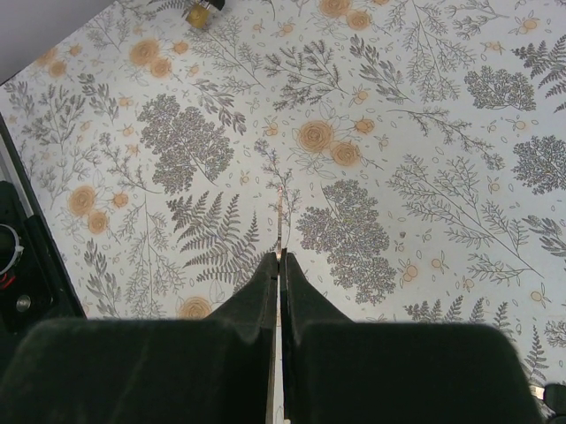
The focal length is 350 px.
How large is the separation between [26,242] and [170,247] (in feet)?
0.652

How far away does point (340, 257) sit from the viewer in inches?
13.93

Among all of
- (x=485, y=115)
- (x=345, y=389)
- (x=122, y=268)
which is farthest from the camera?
(x=122, y=268)

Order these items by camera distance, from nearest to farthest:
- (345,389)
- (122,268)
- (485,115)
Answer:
(345,389), (485,115), (122,268)

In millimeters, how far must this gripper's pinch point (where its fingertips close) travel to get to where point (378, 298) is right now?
218

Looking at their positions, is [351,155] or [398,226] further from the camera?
[351,155]

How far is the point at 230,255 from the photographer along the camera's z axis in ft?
1.242

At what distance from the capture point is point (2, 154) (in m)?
0.488

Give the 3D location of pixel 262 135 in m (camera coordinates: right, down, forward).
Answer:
(-0.025, -0.094, 0.407)

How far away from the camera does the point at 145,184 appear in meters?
0.424

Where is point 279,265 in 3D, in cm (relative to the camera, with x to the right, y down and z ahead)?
(-0.2, 1.9, 13.1)

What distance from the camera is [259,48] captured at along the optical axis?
1.440ft

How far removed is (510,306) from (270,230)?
0.785 ft

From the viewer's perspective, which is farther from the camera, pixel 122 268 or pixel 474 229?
pixel 122 268

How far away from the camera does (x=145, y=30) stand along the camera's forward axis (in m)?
0.487

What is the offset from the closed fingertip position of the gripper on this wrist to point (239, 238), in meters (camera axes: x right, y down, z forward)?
(-0.047, 0.006, 0.232)

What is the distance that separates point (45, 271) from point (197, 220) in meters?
0.204

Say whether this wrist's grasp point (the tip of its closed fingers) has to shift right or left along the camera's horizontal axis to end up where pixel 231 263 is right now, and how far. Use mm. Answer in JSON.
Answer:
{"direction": "left", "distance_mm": 55}

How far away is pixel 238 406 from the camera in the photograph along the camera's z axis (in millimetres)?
45

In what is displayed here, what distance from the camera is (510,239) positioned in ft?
1.067

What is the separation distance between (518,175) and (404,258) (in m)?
0.139

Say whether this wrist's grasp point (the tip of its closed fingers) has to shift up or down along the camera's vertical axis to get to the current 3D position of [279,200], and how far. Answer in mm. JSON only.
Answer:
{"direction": "up", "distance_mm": 36}

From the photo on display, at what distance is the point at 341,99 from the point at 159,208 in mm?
248

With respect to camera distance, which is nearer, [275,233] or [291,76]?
[275,233]

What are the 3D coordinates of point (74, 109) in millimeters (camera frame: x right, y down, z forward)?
(-290, -147, 478)

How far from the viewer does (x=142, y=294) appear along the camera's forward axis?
0.388 metres

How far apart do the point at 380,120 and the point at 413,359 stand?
15.00 inches
